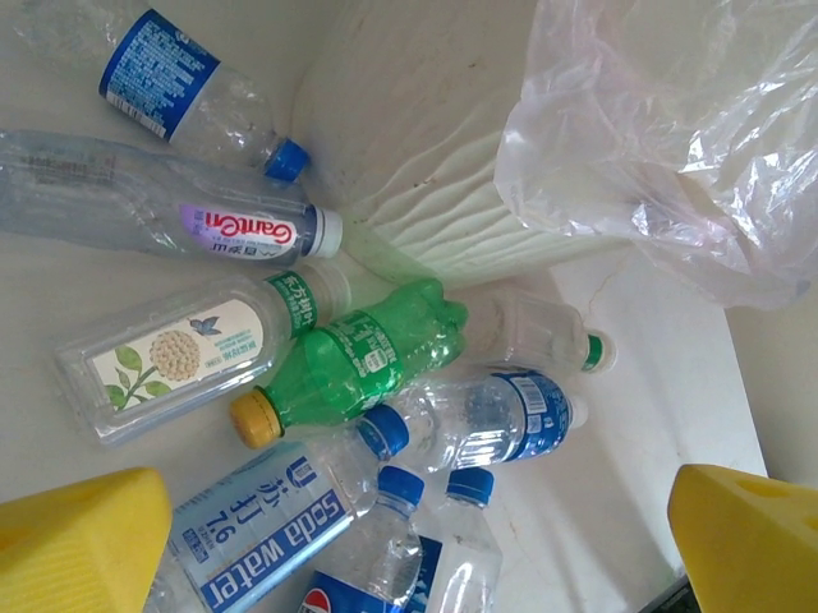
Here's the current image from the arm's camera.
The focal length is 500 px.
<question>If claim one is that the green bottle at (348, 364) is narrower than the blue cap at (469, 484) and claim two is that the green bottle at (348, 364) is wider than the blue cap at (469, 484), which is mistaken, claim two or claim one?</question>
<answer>Claim one.</answer>
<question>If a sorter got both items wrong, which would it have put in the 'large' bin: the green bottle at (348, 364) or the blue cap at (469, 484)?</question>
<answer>The blue cap.</answer>
